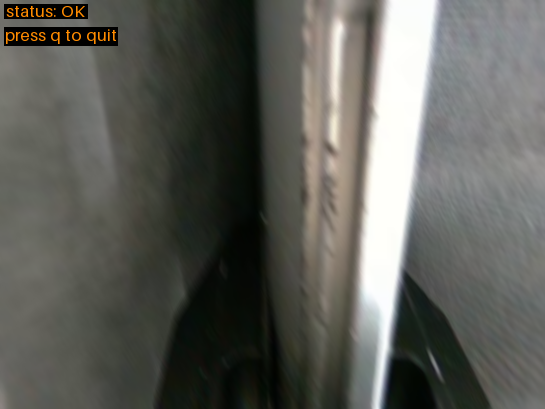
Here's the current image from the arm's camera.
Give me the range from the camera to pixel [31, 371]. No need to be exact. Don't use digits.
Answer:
Seven centimetres
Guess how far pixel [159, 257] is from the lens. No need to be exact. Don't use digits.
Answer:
Nine centimetres
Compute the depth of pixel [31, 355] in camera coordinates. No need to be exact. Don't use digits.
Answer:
Seven centimetres
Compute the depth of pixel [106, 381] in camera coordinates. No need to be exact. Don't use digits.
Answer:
Eight centimetres
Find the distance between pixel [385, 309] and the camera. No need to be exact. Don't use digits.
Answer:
Six centimetres
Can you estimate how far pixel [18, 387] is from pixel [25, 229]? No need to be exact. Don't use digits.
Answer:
Three centimetres
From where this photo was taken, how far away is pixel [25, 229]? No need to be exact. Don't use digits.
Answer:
Six centimetres
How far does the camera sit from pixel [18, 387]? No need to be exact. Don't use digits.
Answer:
Seven centimetres
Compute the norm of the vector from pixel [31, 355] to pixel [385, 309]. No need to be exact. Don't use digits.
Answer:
Six centimetres
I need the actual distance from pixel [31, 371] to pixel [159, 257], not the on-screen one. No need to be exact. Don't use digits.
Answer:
Three centimetres
